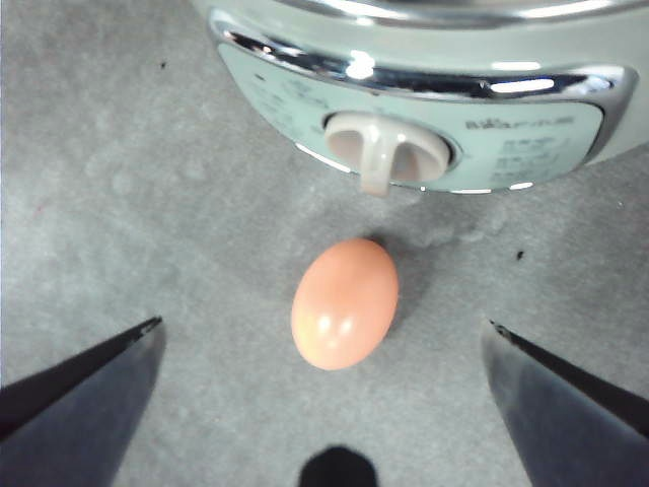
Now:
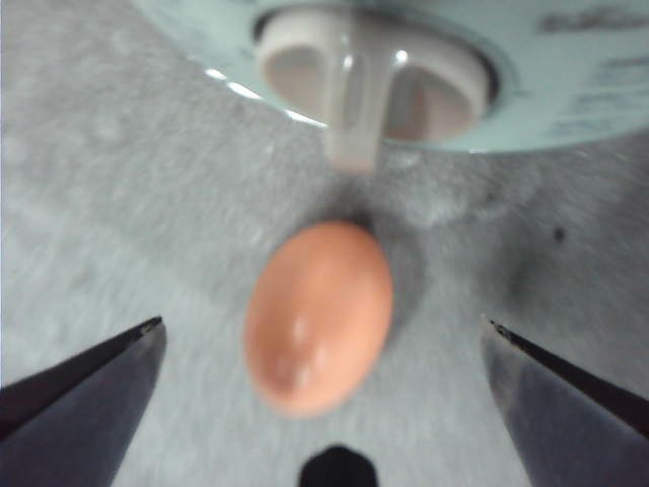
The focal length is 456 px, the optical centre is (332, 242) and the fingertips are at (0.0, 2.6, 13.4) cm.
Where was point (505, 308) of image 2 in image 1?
[481, 307]
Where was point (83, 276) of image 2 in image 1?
[169, 277]
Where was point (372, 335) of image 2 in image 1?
[382, 322]
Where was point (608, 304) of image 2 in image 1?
[556, 306]
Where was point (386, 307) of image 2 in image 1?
[393, 303]
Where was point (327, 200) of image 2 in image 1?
[353, 226]
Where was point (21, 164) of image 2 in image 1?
[127, 195]
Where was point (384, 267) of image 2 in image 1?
[393, 274]
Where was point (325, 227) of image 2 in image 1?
[352, 242]
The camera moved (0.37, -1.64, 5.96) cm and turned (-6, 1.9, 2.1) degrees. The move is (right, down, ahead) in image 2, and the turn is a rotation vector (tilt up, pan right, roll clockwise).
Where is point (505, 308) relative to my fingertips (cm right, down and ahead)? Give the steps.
Same point in image 1: (481, 307)
Lens distortion: small
Without the rotation = (481, 307) rotated by (6, -1.9, -2.1) degrees = (465, 253)
Disparity in y = 253 − 308 = -55 px
Pixels from centre = 253 − 242 = 11 px
Depth = (focal length × move down − pixels from centre × move ahead) ÷ disparity = (456 × (-1.64) − 11 × 5.96) ÷ (-55) = (-747.84 − 65.56) ÷ (-55) = -813.4 ÷ (-55) = 14.8 cm
Right of the camera = (x − centre x) × depth ÷ focal length = (505 − 332) × 14.8 ÷ 456 = 5.6 cm
Down from the camera = (y − centre y) × depth ÷ focal length = (308 − 242) × 14.8 ÷ 456 = 2.1 cm
From the fingertips = (right, down, depth) − fingertips = (5.6, 2.1, 14.8) − (0.0, 2.6, 13.4) = (5.6, -0.5, 1.4) cm
Would closing now pinch that exact spot? no
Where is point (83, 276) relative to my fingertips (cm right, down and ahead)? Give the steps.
Same point in image 1: (169, 277)
Lens distortion: small
Without the rotation = (169, 277) rotated by (6, -1.9, -2.1) degrees = (153, 236)
Disparity in x = 153 − 83 = 70 px
Pixels from centre = 153 − 332 = -179 px
Depth = (focal length × move right − pixels from centre × move ahead) ÷ disparity = (456 × 0.37 − (-179) × 5.96) ÷ 70 = (168.72 − (-1066.84)) ÷ 70 = 1235.56 ÷ 70 = 17.7 cm
Right of the camera = (x − centre x) × depth ÷ focal length = (83 − 332) × 17.7 ÷ 456 = -9.7 cm
Down from the camera = (y − centre y) × depth ÷ focal length = (276 − 242) × 17.7 ÷ 456 = 1.3 cm
From the fingertips = (right, down, depth) − fingertips = (-9.7, 1.3, 17.7) − (0.0, 2.6, 13.4) = (-9.7, -1.3, 4.3) cm
Would closing now pinch that exact spot? no
